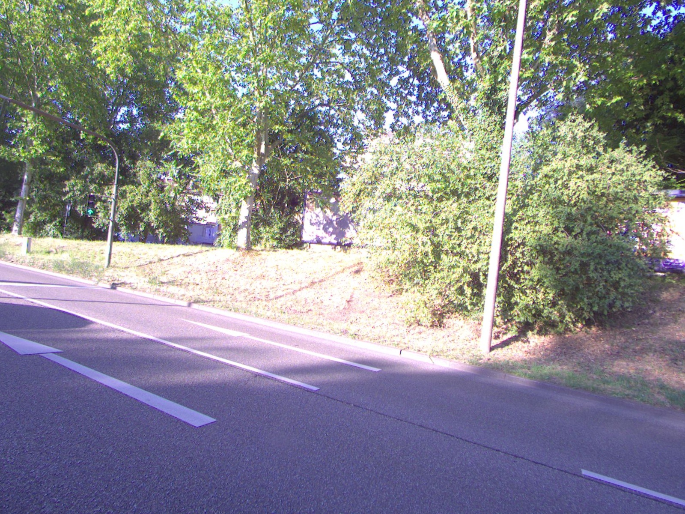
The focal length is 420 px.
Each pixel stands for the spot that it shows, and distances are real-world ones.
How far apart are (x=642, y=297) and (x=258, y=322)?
10.5m

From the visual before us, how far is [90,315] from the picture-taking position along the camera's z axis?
8.25 metres

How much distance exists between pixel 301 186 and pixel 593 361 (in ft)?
60.5

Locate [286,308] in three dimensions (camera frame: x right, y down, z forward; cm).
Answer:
(-173, 150, 1274)

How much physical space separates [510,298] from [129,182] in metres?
29.1

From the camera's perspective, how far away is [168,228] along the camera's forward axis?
96.2 ft

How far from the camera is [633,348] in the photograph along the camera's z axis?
10013 millimetres

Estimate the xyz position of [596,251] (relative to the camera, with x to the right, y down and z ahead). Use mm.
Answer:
(5566, -106, 9660)

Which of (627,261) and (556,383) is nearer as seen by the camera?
(556,383)

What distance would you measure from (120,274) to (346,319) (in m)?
9.68

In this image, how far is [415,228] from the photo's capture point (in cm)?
1072

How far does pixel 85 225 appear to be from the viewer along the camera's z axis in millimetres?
35479

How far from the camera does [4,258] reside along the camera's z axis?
17853 millimetres

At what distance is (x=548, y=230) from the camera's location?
9.59 m

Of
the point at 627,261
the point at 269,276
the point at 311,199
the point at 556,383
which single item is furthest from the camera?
the point at 311,199

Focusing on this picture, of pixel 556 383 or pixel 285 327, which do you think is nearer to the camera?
pixel 556 383

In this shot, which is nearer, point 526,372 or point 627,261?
point 526,372

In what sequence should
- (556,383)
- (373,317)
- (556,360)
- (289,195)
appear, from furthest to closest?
1. (289,195)
2. (373,317)
3. (556,360)
4. (556,383)

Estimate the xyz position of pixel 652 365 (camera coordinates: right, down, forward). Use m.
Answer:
(6.55, 2.22, 9.31)

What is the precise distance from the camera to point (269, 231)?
23091mm

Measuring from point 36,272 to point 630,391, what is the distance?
19.2 m

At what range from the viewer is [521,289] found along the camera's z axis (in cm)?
1022

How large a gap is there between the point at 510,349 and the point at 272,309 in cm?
638
